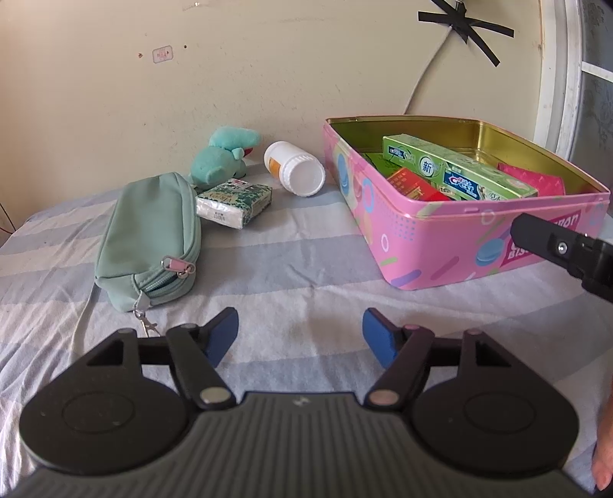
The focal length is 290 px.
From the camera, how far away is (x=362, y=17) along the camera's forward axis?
1.086 feet

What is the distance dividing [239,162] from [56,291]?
0.291m

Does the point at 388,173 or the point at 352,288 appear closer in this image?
the point at 352,288

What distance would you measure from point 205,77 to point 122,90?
0.147m

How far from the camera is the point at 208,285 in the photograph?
22.3 cm

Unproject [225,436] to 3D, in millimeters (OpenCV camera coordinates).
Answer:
(-15, 39, 48)

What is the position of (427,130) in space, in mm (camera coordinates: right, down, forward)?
(219, -197, 424)

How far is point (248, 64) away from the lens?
369 millimetres

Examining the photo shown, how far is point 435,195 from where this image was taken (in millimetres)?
216

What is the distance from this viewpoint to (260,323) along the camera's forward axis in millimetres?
190

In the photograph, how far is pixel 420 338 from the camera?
8.9 cm

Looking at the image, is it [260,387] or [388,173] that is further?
[388,173]

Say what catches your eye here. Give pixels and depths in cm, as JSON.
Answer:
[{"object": "green toothpaste box", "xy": [456, 172], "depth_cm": 24.5}, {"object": "pink biscuit tin", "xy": [429, 238], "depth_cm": 17.0}, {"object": "pink pouch", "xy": [536, 178], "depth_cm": 23.8}, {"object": "mint zip pouch", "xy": [149, 238], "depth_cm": 25.3}, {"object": "white pill bottle", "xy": [295, 169], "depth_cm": 30.7}, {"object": "red packet", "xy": [414, 186], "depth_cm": 23.8}]

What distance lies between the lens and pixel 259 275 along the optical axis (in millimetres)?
229

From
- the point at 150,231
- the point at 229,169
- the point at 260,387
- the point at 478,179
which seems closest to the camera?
the point at 260,387

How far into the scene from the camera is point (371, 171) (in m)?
0.212

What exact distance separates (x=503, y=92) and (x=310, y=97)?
15.92 inches

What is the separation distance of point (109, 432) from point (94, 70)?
531 millimetres
